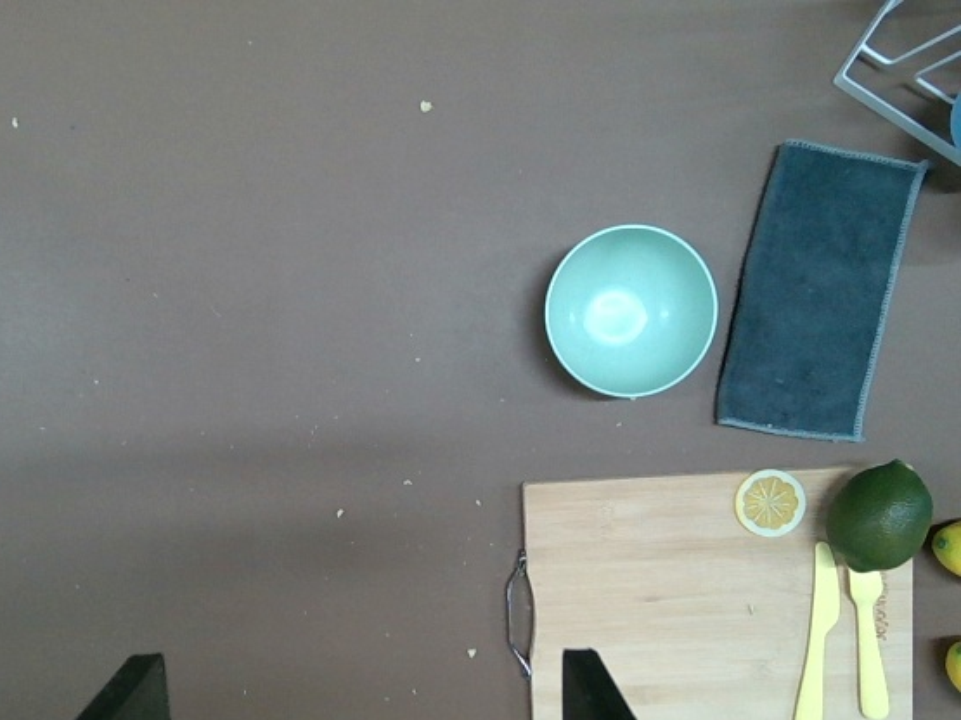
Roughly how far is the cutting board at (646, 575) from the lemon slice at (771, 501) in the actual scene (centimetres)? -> 12 cm
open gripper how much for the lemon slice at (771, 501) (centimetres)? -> 6 cm
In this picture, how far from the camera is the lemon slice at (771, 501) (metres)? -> 0.56 m
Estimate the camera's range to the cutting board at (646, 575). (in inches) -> 23 in
